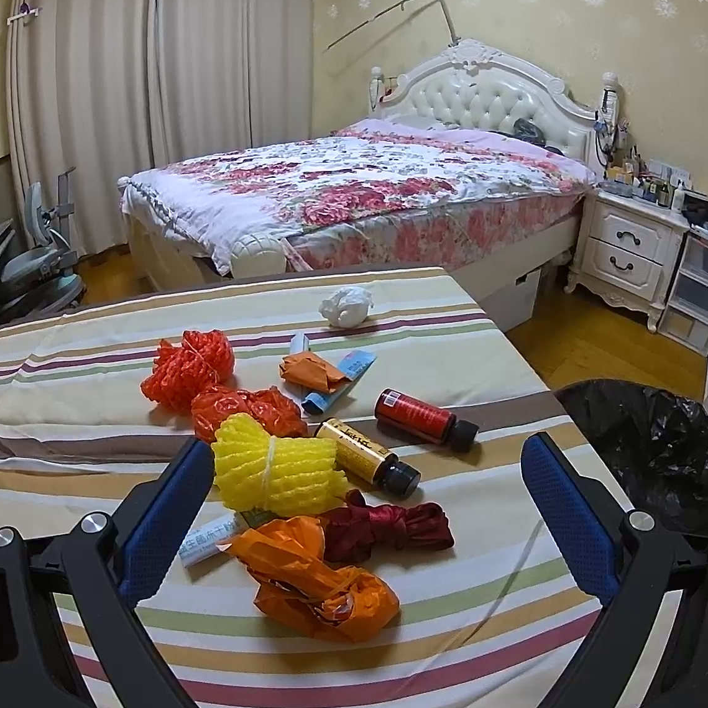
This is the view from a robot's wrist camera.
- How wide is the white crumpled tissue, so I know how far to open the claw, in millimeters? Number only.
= 49
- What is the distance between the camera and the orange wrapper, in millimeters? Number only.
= 278
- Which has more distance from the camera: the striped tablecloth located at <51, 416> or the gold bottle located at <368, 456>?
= striped tablecloth
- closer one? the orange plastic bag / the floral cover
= orange plastic bag
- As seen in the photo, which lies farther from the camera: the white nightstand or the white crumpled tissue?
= white nightstand
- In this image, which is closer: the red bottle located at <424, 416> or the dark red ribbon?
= dark red ribbon
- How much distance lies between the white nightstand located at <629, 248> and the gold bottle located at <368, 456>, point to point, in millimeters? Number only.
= 1761
